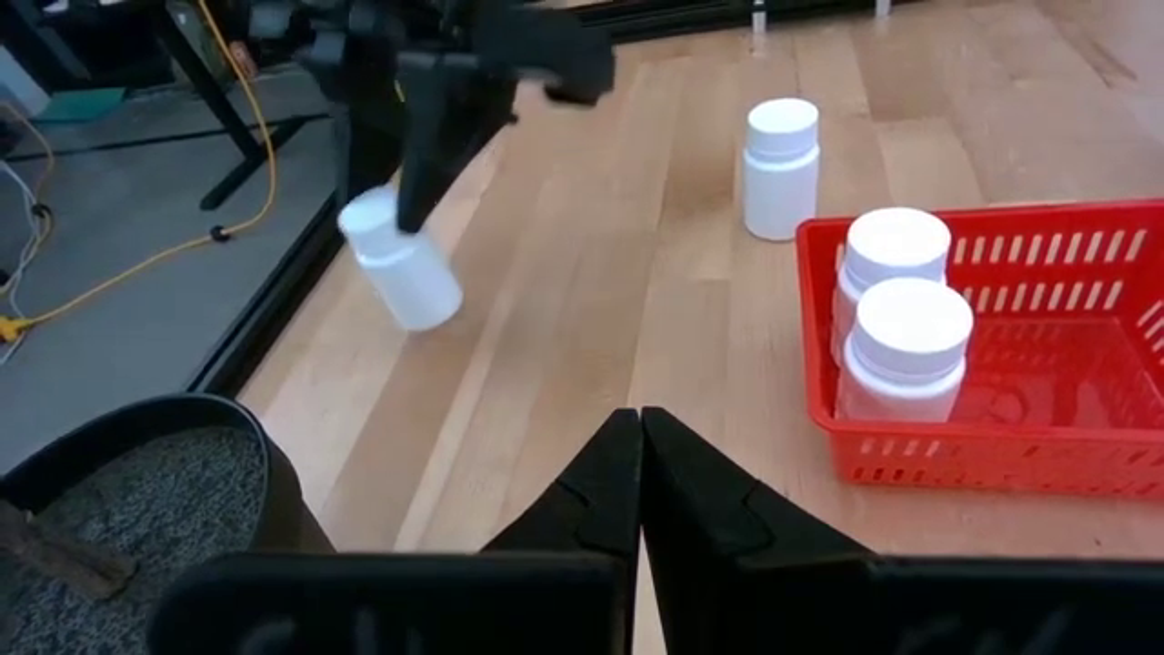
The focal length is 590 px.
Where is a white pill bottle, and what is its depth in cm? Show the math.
Pixel: (402, 261)
Opposite edges: (359, 197), (443, 323)
Span in the image = sqrt((443 - 359)^2 + (323 - 197)^2) = 151 px
Real span ≈ 8.1 cm
Distance from the camera = focal length * real span / span in the image = 590 * 8.1 / 151 = 31.6 cm
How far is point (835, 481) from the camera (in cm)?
23.1
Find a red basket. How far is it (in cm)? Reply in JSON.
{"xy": [1052, 430], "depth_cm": 17.6}
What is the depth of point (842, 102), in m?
0.42
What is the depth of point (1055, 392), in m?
0.24
